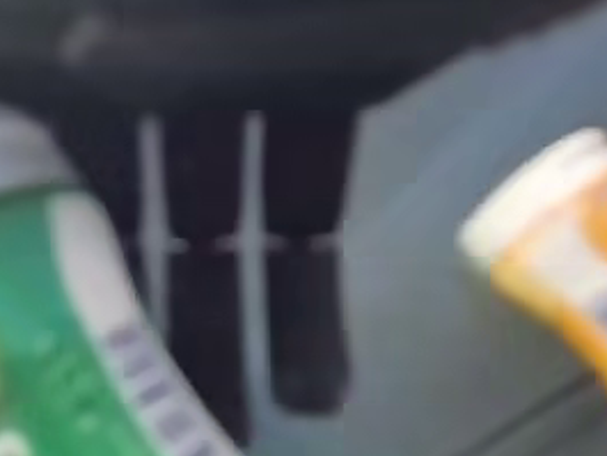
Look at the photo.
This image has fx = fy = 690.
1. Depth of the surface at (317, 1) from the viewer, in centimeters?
7 centimeters
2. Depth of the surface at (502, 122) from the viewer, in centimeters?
34 centimeters
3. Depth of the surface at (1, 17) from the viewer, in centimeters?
6 centimeters
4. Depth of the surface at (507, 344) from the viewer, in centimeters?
34 centimeters
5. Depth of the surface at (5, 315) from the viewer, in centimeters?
7 centimeters
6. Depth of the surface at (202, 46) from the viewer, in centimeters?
7 centimeters
